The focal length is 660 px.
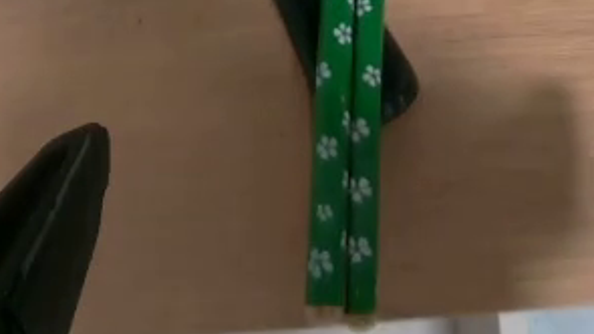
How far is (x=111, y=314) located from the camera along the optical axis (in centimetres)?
17.5

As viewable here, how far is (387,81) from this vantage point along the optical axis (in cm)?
16.4

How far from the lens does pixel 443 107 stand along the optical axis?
17.1 cm

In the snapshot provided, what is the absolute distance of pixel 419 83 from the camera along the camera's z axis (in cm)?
17.2

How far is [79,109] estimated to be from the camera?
0.575 ft

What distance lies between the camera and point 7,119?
17.7cm

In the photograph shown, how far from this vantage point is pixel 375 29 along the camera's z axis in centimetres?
15.7

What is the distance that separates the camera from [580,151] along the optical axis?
0.544ft
